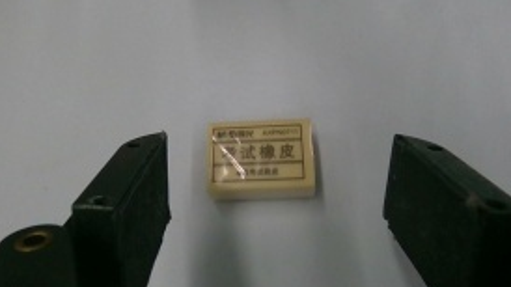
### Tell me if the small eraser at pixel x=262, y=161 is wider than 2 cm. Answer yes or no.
yes

